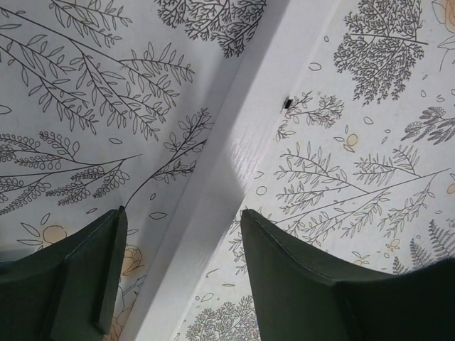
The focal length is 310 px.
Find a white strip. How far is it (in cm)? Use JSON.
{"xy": [296, 19], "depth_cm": 12.7}
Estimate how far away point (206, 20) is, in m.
0.132
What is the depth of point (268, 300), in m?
0.100
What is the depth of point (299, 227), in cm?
18.9
